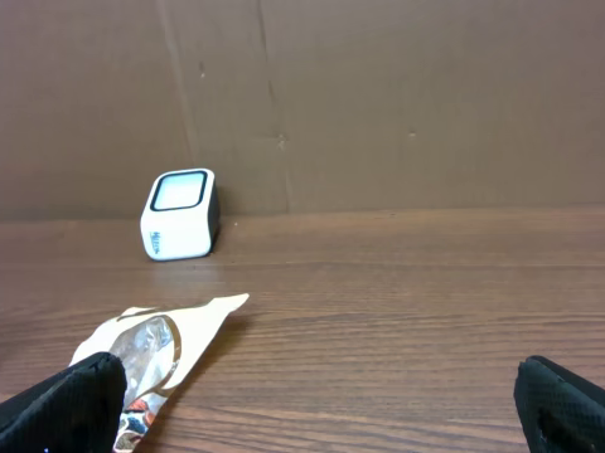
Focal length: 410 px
1. Less than 40in from the camera: is that where the spot at pixel 340,291 is?
Yes.
2. I'd like to know which is nearer the camera: the spot at pixel 151,208 or the spot at pixel 285,310.
spot at pixel 285,310
3. Is the spot at pixel 351,134 more in the foreground than the spot at pixel 11,318?
No.
4. Looking at this photo, what's the depth of the spot at pixel 545,125? Answer in inches. No need to be exact. Leave out the unit.
20
5. Less than 10in from the camera: is that where the spot at pixel 600,224 is?
No.
